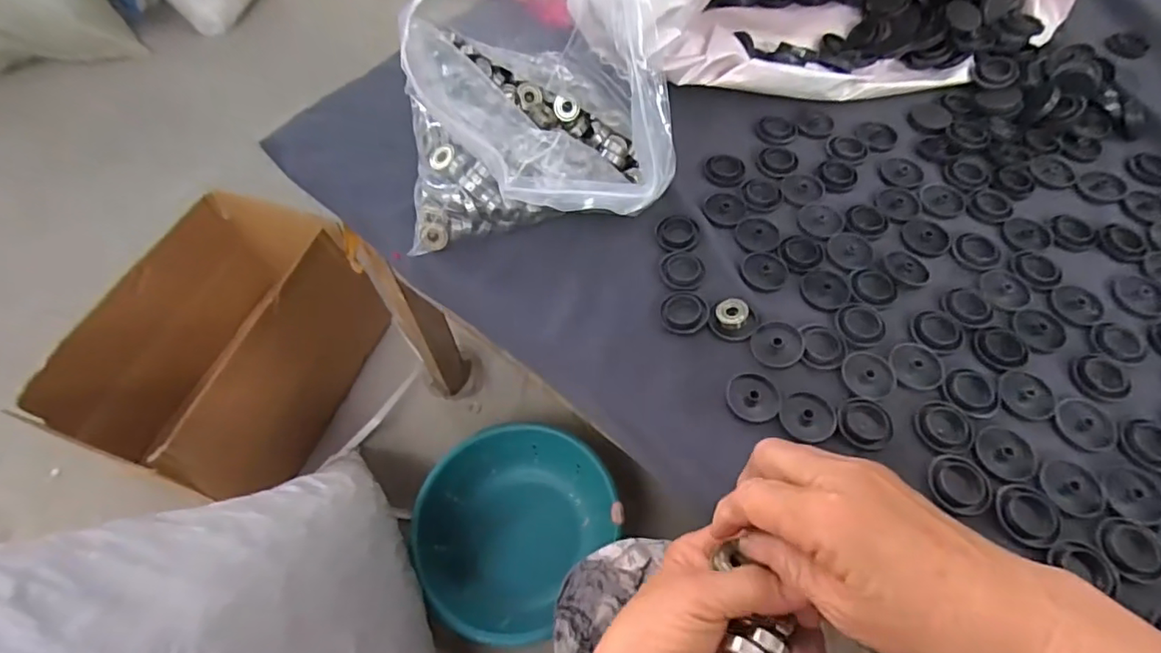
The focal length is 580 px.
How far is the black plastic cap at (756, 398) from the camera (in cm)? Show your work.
Opposite edges: (726, 398), (780, 398)
True size ≈ 3.5 cm
Size in the image = 780 - 726 = 54 px
Distance = focal length · true size / size in the image = 580 · 3.5 / 54 = 37.6 cm
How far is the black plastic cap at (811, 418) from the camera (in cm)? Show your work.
Opposite edges: (779, 418), (837, 418)
True size ≈ 3.7 cm
Size in the image = 837 - 779 = 58 px
Distance = focal length · true size / size in the image = 580 · 3.7 / 58 = 37.0 cm
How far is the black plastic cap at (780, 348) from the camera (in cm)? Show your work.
Opposite edges: (749, 345), (803, 345)
True size ≈ 3.6 cm
Size in the image = 803 - 749 = 54 px
Distance = focal length · true size / size in the image = 580 · 3.6 / 54 = 38.7 cm
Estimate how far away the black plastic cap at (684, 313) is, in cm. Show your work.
Opposite edges: (660, 313), (708, 313)
True size ≈ 3.3 cm
Size in the image = 708 - 660 = 48 px
Distance = focal length · true size / size in the image = 580 · 3.3 / 48 = 39.9 cm
